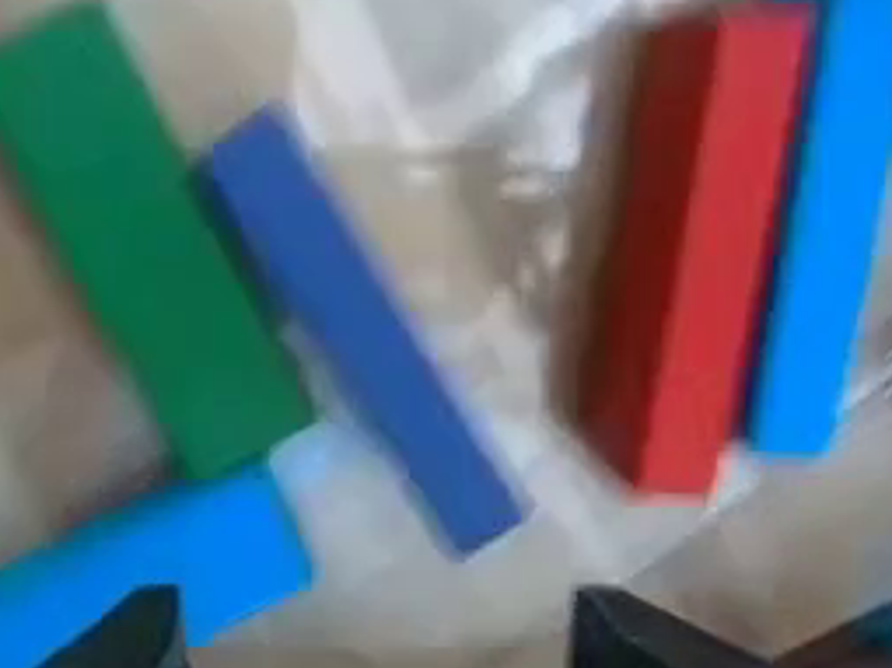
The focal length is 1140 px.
In the camera image, is it false that the red bar at (694, 236) isn't on the green bar at (138, 236)'s right?
(A) yes
(B) no
Answer:
A
Which side of the frame, right or left, would you cut away to lose the dark-blue bar at (362, 334) while keeping the light-blue bar at (834, 148)?
(A) right
(B) left
Answer:
B
If the red bar at (694, 236) shifted slightly left in the frame, would the horizontal distance between the red bar at (694, 236) and the dark-blue bar at (362, 334) shrink?
(A) yes
(B) no
Answer:
A
Suppose wrapping paper unrolled sideways across the frame reached the green bar at (138, 236) first and the light-blue bar at (834, 148) second. Which edge, left or right, did it start at?
(A) right
(B) left
Answer:
B
